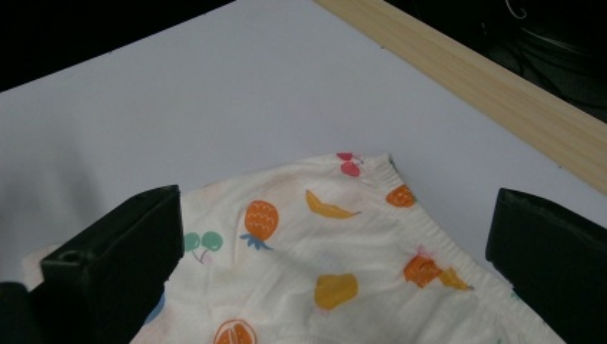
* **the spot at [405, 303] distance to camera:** 18.0 cm
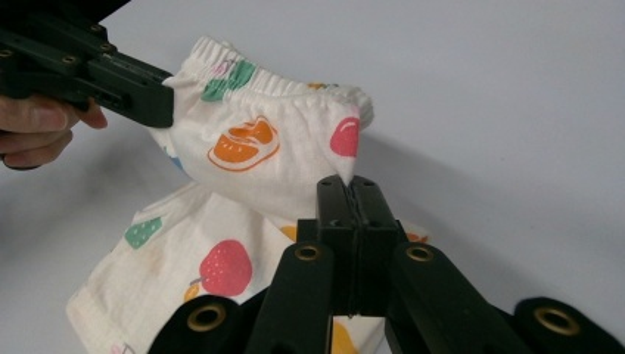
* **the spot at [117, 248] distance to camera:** 20.2 cm
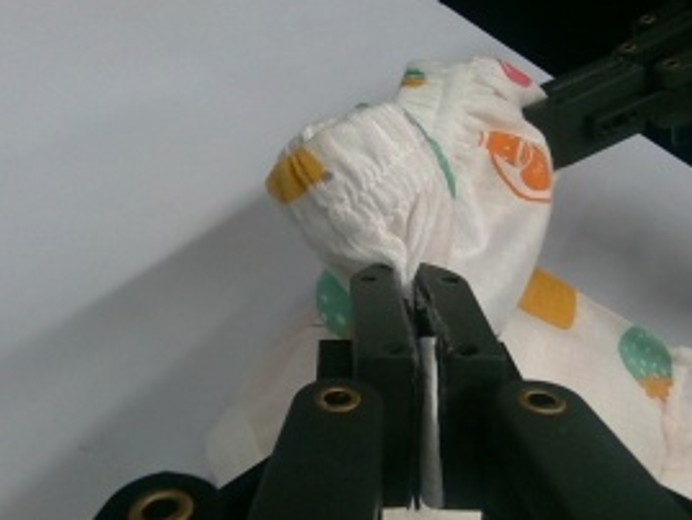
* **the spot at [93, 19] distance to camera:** 25.8 cm
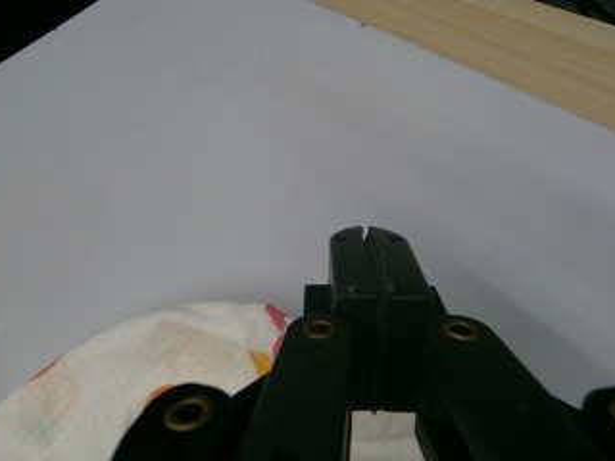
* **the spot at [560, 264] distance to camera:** 15.4 cm
